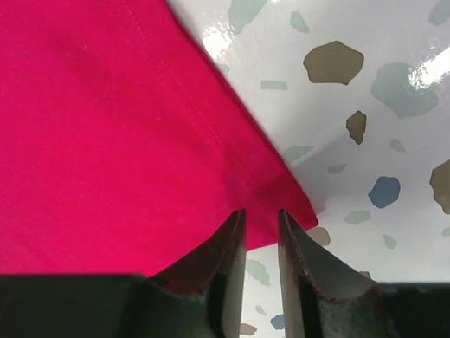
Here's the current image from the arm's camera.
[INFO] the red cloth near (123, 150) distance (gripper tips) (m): 0.079
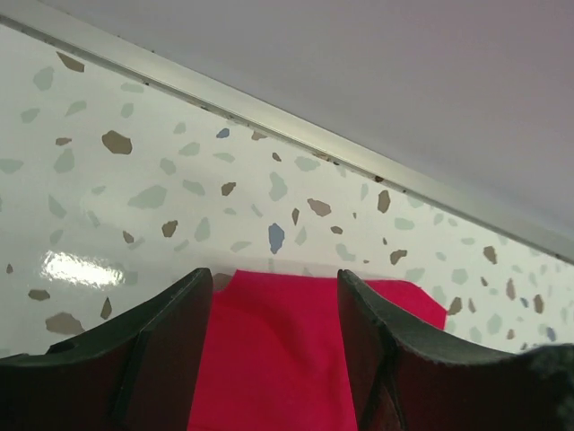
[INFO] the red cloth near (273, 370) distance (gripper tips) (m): 0.121
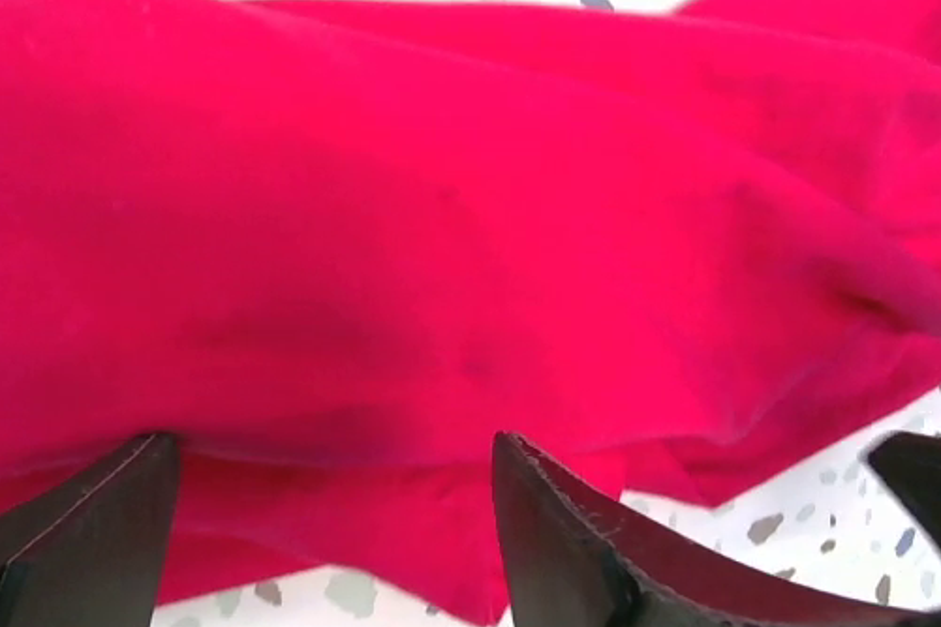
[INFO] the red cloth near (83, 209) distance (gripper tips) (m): 0.068
